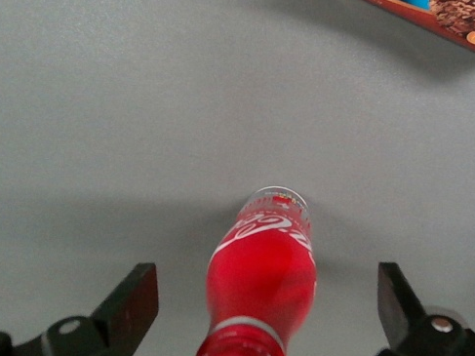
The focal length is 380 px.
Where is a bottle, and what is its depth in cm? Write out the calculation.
Pixel: (261, 264)
Endpoints: (207, 275), (314, 293)
Span in pixels = sqrt((314 - 207)**2 + (293 - 275)**2) = 109 px
True span ~ 4.9 cm
Distance from the camera = focal length * true span / span in pixels = 380 * 4.9 / 109 = 17.1 cm
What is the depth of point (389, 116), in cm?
28.2
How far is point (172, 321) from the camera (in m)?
0.29
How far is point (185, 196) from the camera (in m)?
0.29
